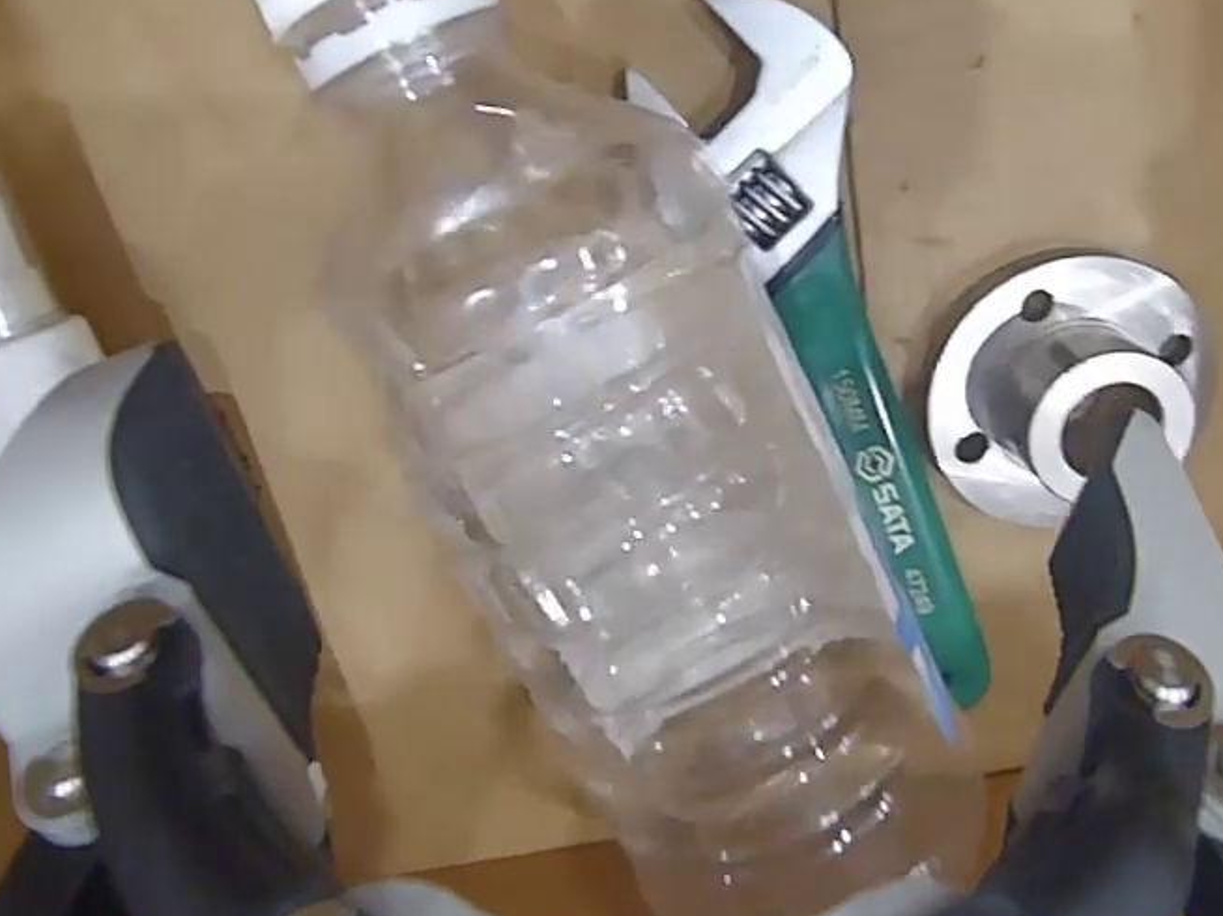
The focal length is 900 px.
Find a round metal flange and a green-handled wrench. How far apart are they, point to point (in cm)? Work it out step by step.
Round metal flange: pixel (1040, 343), depth ~ 16.6 cm
Green-handled wrench: pixel (775, 150), depth ~ 15.5 cm
Gap across the image ~ 6.1 cm
Depth gap = 16.6 - 15.5 = 1.1 cm
Distance = sqrt(gap across the image**2 + depth gap**2) = sqrt(6.1**2 + 1.1**2) = 6.2 cm
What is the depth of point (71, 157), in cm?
15.9
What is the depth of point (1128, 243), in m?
0.17
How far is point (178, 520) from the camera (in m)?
0.09
